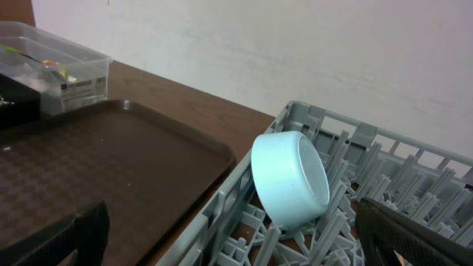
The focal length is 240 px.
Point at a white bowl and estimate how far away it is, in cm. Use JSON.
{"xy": [292, 177], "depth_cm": 24.4}
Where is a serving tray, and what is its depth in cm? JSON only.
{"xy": [111, 162], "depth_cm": 35.8}
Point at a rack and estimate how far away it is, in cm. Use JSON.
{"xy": [244, 222], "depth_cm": 30.9}
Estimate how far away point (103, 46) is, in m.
0.770
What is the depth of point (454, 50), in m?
0.450
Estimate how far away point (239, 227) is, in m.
0.300
